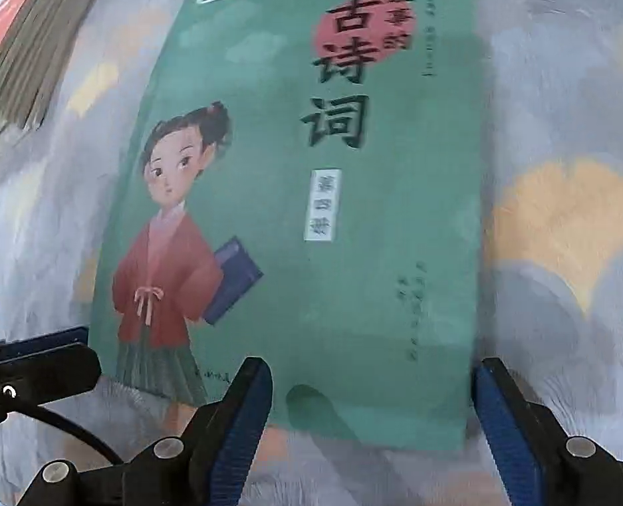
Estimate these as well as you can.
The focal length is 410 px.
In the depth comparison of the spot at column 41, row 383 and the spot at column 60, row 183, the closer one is the spot at column 41, row 383.
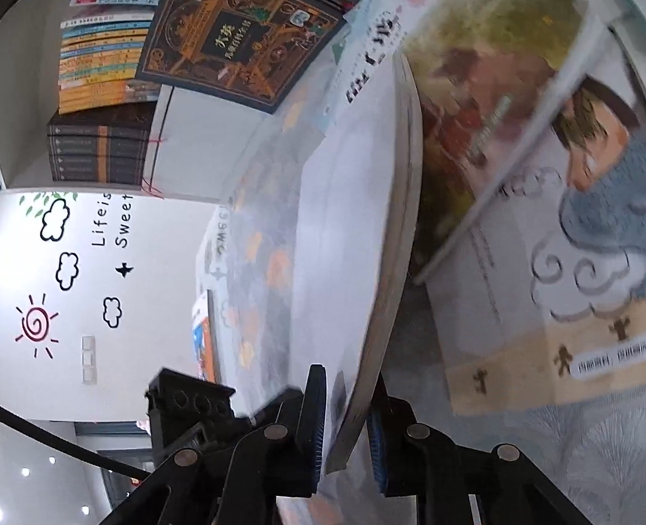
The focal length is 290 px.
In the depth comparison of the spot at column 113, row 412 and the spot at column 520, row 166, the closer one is the spot at column 520, row 166.
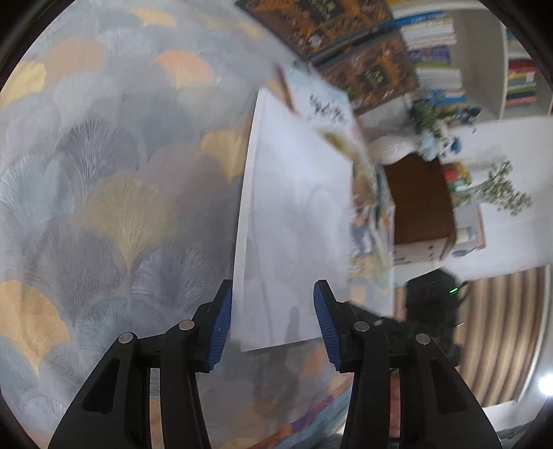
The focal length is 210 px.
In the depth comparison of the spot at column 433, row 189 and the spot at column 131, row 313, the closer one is the spot at column 131, row 313.
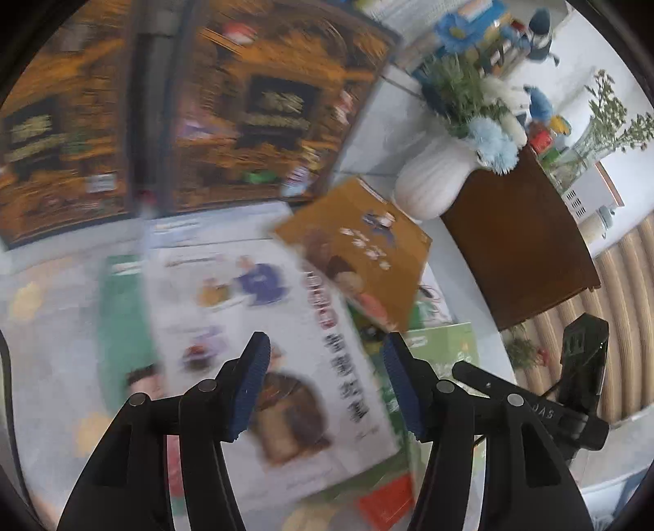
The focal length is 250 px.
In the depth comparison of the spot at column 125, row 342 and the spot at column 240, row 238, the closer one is the spot at column 125, row 342.
